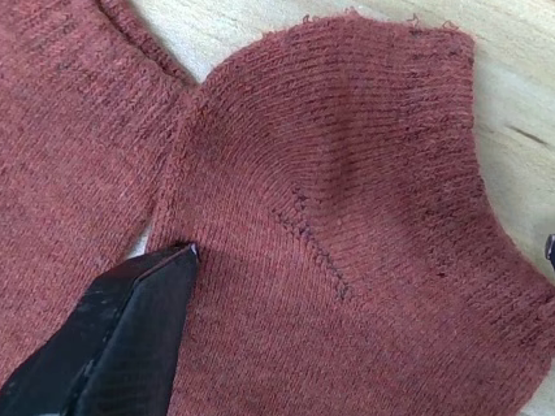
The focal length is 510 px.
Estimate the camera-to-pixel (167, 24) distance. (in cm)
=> 10.3 cm
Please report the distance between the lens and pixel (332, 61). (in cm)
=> 9.1 cm
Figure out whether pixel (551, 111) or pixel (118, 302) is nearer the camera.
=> Pixel (118, 302)
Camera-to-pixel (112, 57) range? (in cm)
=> 9.9 cm
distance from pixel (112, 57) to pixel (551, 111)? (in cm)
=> 9.0 cm
